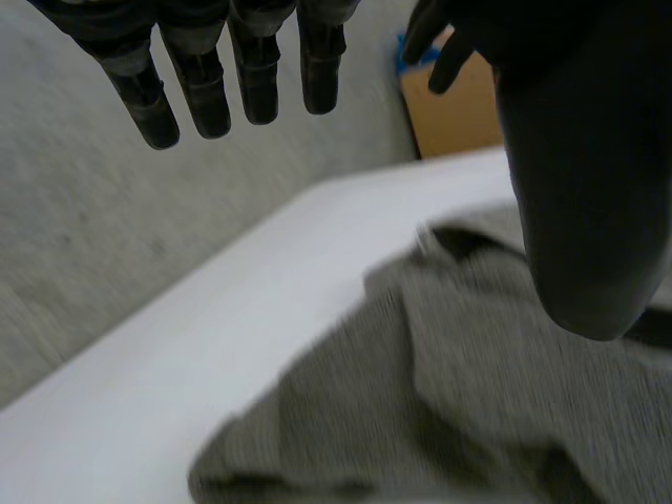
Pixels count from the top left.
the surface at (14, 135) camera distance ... 54.6 centimeters
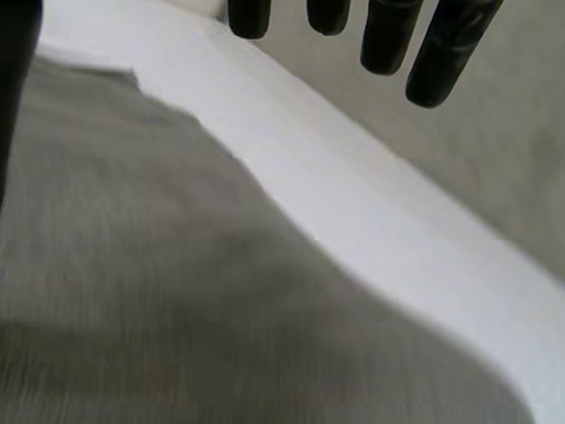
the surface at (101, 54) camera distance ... 51.1 centimeters
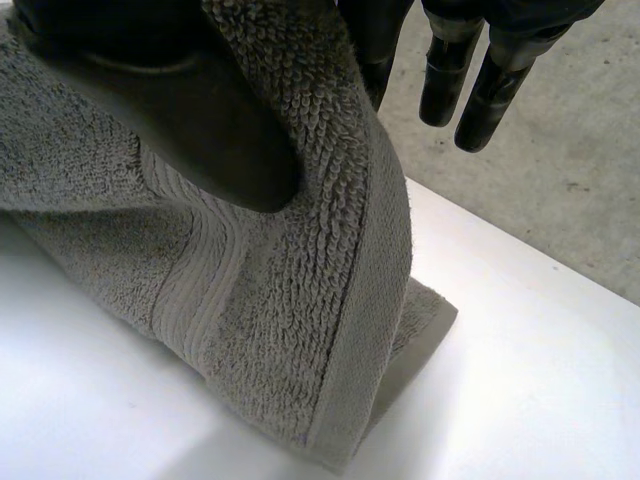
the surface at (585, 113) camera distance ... 53.8 centimeters
